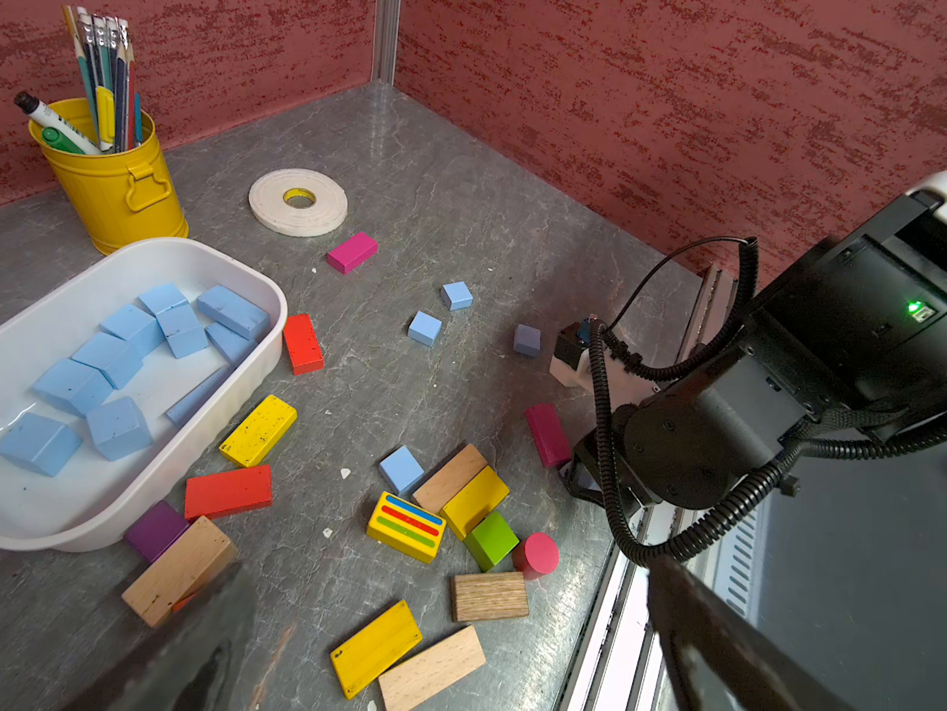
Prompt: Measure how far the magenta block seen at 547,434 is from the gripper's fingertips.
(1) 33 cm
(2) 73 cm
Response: 1

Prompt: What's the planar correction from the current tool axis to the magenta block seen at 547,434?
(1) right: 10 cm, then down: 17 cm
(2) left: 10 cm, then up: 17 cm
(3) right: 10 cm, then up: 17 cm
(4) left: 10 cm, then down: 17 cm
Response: 1

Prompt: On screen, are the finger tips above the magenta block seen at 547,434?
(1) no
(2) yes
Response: 1

